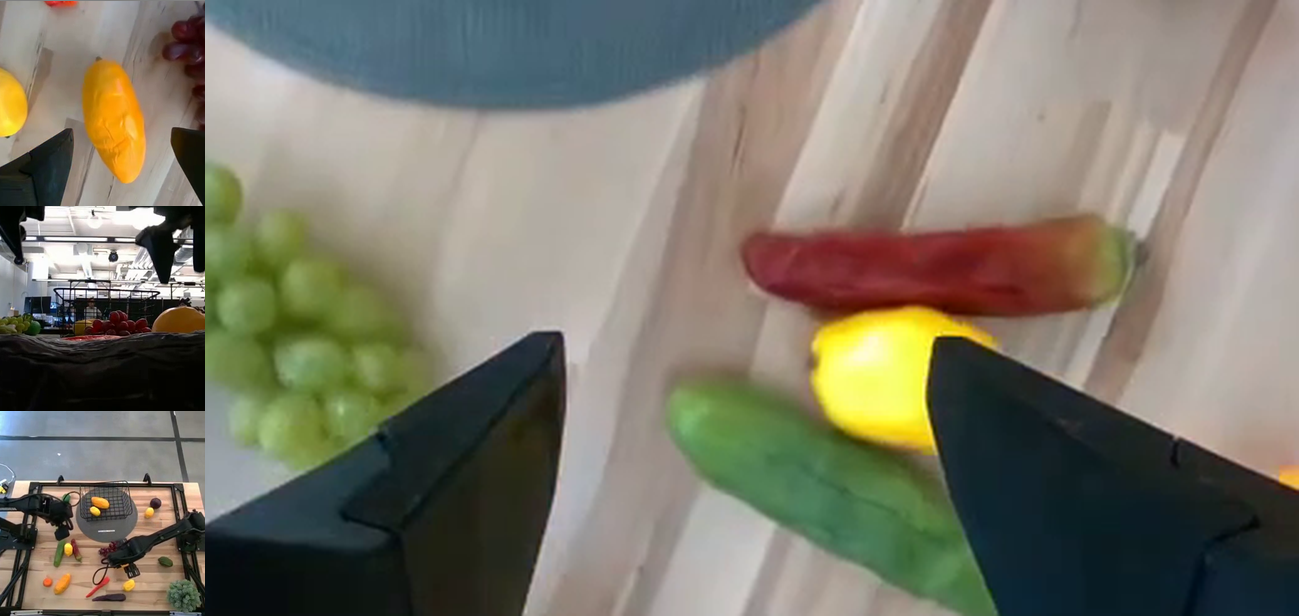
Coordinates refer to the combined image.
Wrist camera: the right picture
Q: Give the distance from the end effector fingertips to the small lemon at <887, 376>.
A: 157 mm
Q: Where does the dark red pepper at <945, 266> sit, left or right, with respect to the gripper?
A: right
Q: move needed by the fingertips to reach the cucumber at <822, 495>, gripper frame
A: right by 33 mm / down by 115 mm / forward by 122 mm
Q: Tell me how much farther the gripper must advance to line up with the dark red pepper at <945, 266>.
A: 149 mm
